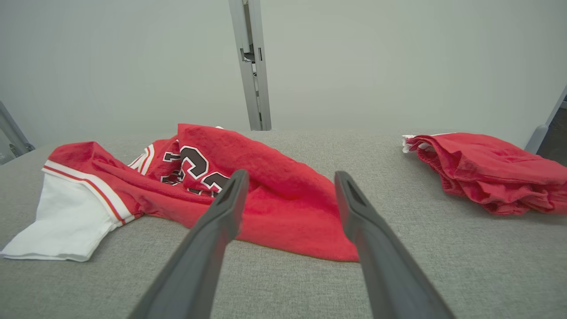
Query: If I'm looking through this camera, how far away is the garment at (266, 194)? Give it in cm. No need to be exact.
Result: 26 centimeters.
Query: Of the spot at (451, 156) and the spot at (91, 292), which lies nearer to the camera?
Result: The spot at (91, 292) is closer.
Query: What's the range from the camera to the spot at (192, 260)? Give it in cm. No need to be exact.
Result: I'd estimate 6 centimeters.
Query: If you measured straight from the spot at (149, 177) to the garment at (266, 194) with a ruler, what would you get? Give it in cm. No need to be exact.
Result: Roughly 16 centimeters in a straight line.
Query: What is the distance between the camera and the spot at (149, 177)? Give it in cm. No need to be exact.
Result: Around 29 centimeters.
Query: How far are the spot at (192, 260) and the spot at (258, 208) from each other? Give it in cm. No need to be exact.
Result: approx 19 centimeters
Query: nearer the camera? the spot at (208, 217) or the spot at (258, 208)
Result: The spot at (208, 217) sits closer.
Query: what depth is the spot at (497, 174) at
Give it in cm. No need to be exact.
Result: About 21 centimeters.
